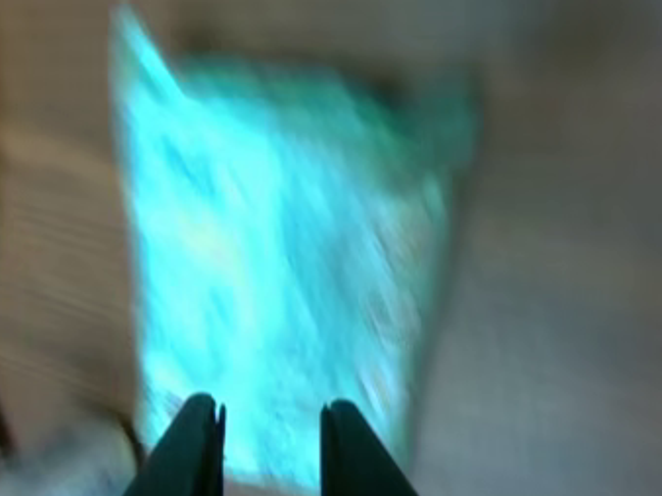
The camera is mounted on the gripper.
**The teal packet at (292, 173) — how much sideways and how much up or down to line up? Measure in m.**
Right by 0.000 metres; up by 0.014 metres.

